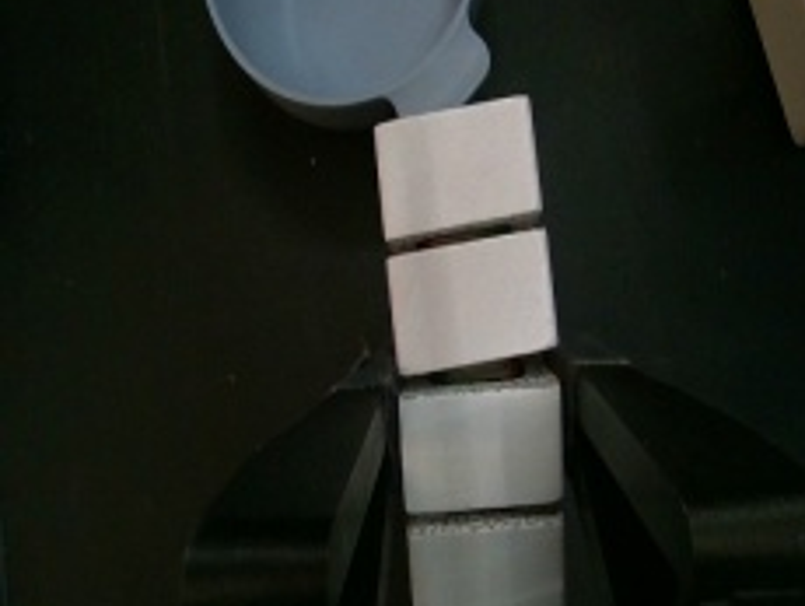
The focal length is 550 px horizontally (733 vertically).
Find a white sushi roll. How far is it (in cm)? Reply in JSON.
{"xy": [467, 285], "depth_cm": 11.3}
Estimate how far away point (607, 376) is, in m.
0.110
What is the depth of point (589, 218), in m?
0.244
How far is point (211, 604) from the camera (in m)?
0.070
